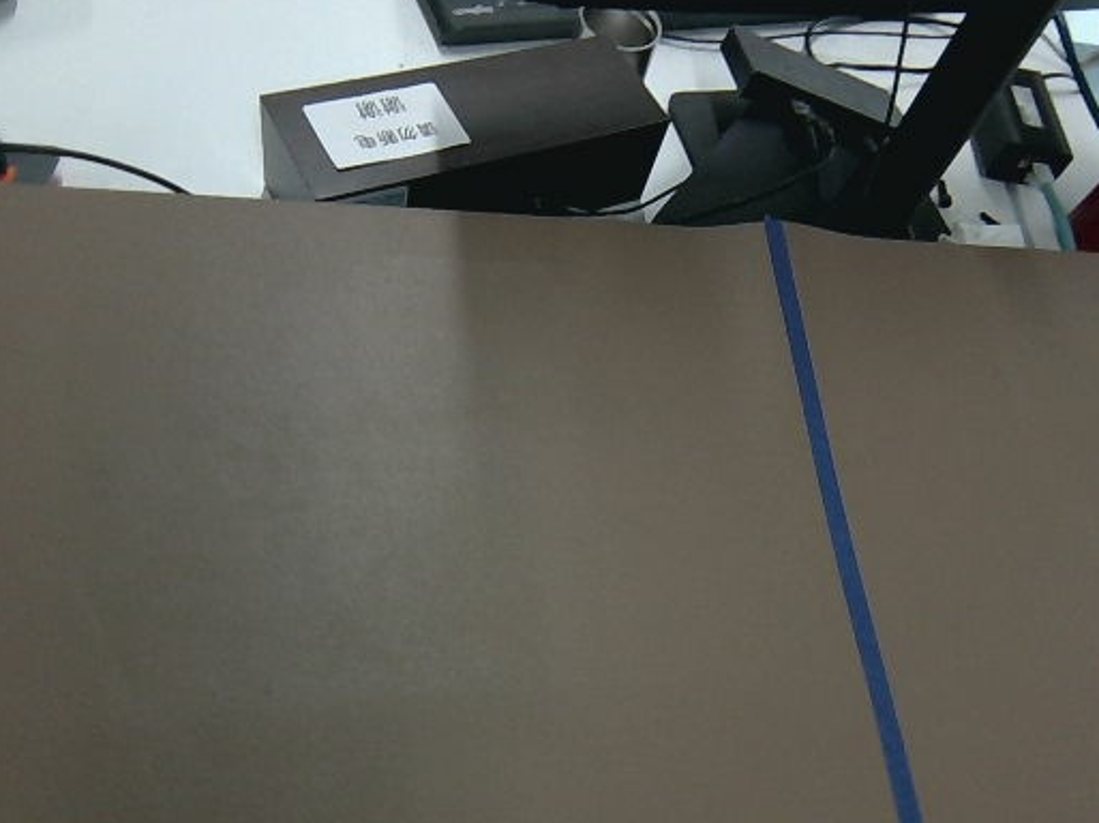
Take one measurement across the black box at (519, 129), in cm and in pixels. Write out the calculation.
Real size: about 23.6 cm
Endpoints: (263, 154), (664, 116)
Size in the image = sqrt((664 - 263)^2 + (154 - 116)^2) = 403 px
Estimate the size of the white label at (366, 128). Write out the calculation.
Real size: about 7.7 cm
Endpoints: (319, 139), (451, 111)
Size in the image = sqrt((451 - 319)^2 + (139 - 111)^2) = 135 px
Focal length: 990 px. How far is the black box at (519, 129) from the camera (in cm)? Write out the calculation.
Depth = focal length * real size / size in the image = 990 * 23.6 / 403 = 58.0 cm
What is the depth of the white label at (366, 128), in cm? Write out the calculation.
Depth = focal length * real size / size in the image = 990 * 7.7 / 135 = 56.5 cm
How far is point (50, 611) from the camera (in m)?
0.35
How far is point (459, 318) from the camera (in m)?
0.46
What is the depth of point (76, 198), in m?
0.44
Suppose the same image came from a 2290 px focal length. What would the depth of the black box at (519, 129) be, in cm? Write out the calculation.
Depth = focal length * real size / size in the image = 2290 * 23.6 / 403 = 134.1 cm
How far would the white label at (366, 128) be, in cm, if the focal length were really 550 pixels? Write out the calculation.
Depth = focal length * real size / size in the image = 550 * 7.7 / 135 = 31.4 cm
